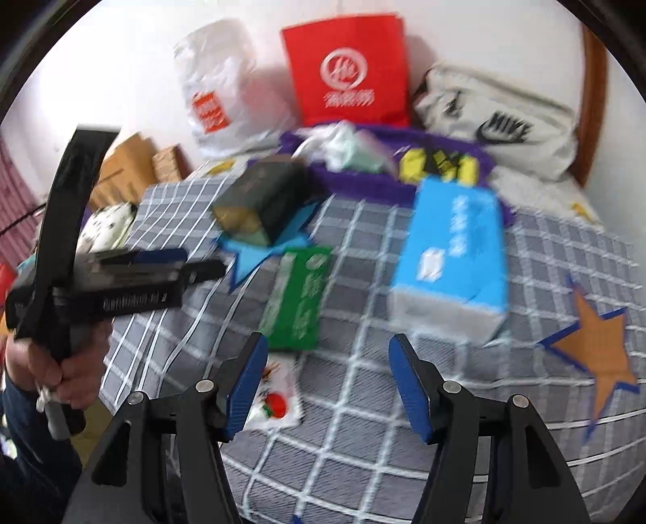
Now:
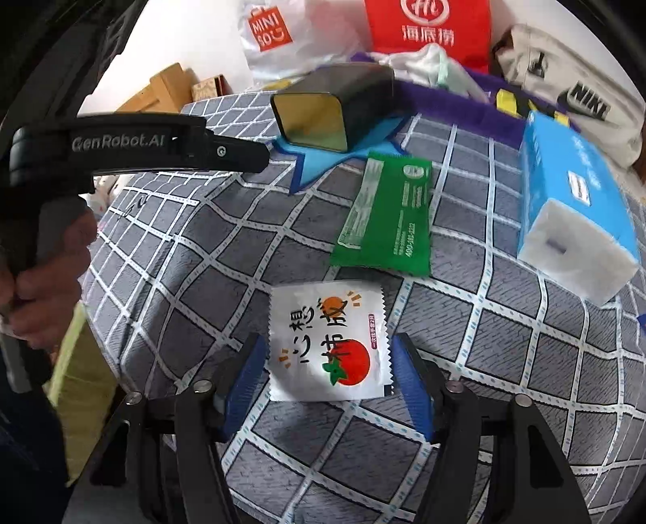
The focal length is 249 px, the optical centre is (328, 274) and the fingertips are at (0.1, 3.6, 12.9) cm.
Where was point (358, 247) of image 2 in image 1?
[271, 333]
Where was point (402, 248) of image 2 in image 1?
[297, 332]
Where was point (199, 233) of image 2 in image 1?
[172, 325]
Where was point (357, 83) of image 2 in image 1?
[272, 188]
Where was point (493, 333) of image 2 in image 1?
[366, 382]
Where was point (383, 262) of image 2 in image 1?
[286, 343]
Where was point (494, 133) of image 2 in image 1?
[397, 201]
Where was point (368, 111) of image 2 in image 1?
[285, 207]
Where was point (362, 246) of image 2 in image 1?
[273, 332]
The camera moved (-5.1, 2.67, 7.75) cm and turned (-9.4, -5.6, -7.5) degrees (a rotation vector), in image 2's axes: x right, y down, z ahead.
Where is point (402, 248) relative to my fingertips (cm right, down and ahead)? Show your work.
In image 1: (297, 332)
Lens distortion: small
With the camera's turn undone = (297, 332) rotated by (9.4, 5.6, 7.5) degrees = (317, 287)
Disparity in x = 317 - 402 = -85 px
Pixels from centre = 317 - 328 = -11 px
Depth = (focal length * move right - pixels from centre * move ahead) / disparity = (249 * (-5.1) - (-11) * 7.75) / (-85) = (-1269.9 - (-85.25)) / (-85) = -1184.65 / (-85) = 13.9 cm
Right of the camera ≈ 4.3 cm
Down from the camera ≈ -1.5 cm
From the fingertips = (right, down, depth) - fingertips = (4.3, -1.5, 13.9) - (0.1, 3.6, 12.9) = (4.2, -5.1, 1.0) cm
If I closed now, would that point be between the fingertips? no
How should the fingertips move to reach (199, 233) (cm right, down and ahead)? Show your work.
In image 1: (172, 325)
Lens distortion: too large to triangulate
Depth ≈ 17.0 cm
Right of the camera ≈ -9.8 cm
Down from the camera ≈ -3.1 cm
From the fingertips = (right, down, depth) - fingertips = (-9.8, -3.1, 17.0) - (0.1, 3.6, 12.9) = (-9.9, -6.7, 4.1) cm
If I closed now, would that point be between the fingertips? no
